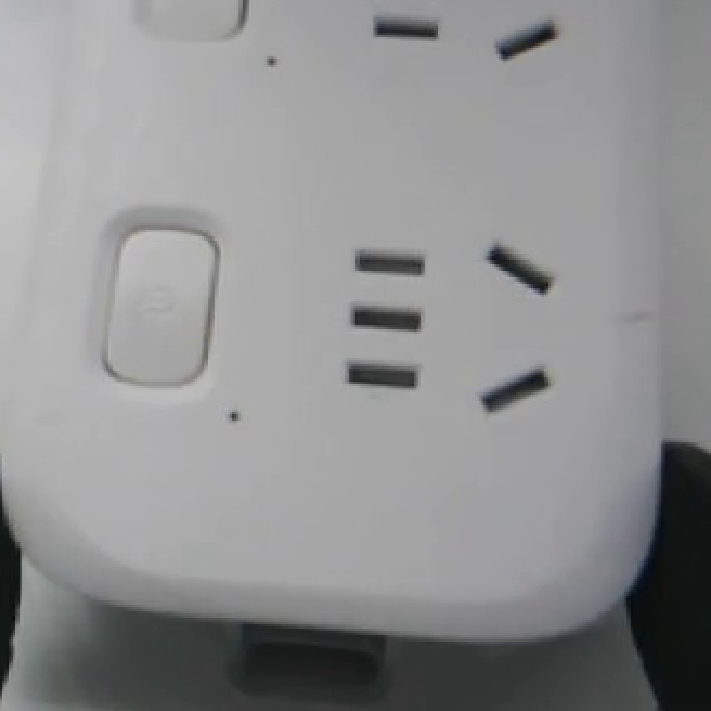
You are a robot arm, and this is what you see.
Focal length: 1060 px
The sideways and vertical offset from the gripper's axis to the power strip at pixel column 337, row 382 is 0 millimeters right and 27 millimeters up.
